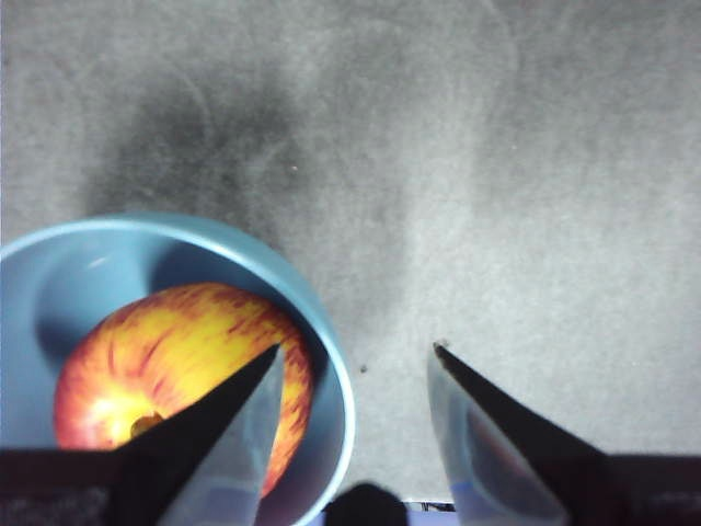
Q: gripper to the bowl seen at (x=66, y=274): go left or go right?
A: left
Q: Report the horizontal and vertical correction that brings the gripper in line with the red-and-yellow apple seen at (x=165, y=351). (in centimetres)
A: 5.3 to the left, then 0.1 up
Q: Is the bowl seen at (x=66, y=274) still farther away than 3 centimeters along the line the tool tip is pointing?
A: Yes.
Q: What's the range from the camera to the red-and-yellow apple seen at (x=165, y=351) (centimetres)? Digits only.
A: 13.5
